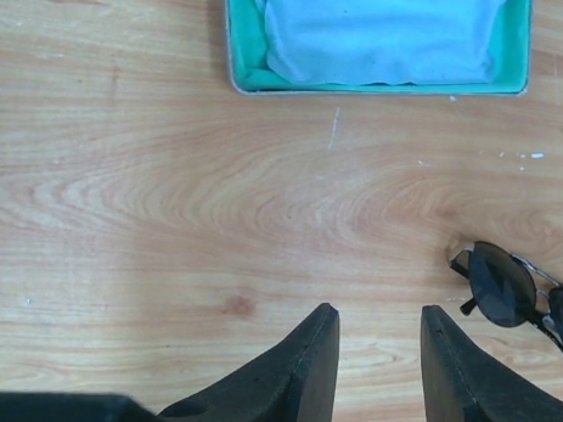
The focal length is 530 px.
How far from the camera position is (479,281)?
281 mm

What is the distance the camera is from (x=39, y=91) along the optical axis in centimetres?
24.5

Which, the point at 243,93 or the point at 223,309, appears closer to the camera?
the point at 243,93

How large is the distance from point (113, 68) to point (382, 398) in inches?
9.02

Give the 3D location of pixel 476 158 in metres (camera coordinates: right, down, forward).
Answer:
(0.114, -0.031, 0.295)

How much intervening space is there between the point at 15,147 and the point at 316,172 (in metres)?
0.133

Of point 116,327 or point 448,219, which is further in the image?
point 448,219

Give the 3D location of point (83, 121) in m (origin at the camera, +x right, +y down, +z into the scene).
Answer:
(-0.084, -0.038, 0.251)

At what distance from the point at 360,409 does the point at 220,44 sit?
217mm

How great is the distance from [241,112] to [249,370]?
0.607ft

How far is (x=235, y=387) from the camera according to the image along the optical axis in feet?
0.283

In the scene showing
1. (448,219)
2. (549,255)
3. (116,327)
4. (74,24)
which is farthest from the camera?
(549,255)

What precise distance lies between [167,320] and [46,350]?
0.177 feet

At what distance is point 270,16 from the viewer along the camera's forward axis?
0.813 ft

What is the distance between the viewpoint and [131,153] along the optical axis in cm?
25.7

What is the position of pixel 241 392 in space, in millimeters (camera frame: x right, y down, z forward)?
(-6, 28, 83)

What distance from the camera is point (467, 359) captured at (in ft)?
0.308

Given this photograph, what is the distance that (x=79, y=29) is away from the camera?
244mm

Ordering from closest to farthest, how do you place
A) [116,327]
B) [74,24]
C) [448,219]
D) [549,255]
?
[74,24]
[116,327]
[448,219]
[549,255]

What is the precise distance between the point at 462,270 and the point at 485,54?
0.124 meters

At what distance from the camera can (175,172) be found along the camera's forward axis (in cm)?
26.3

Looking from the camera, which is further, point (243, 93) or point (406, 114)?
point (406, 114)

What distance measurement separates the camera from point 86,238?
0.852 ft
